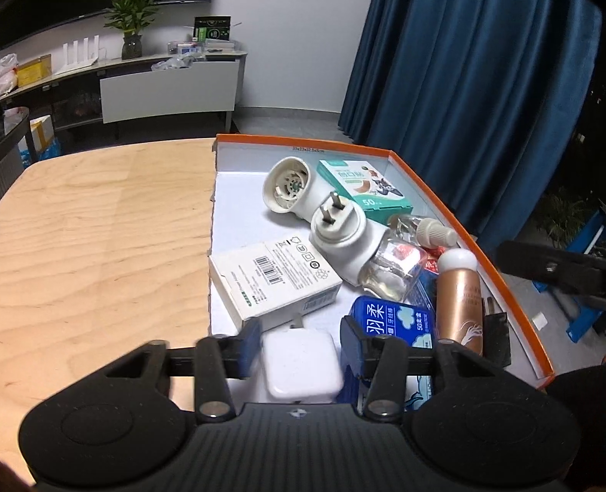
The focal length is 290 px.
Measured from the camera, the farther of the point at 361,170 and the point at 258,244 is the point at 361,170.
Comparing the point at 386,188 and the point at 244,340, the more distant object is the point at 386,188.
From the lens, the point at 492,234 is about 872 mm away.
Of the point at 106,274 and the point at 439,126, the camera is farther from the point at 439,126.
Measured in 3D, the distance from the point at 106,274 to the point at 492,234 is 1088 mm.
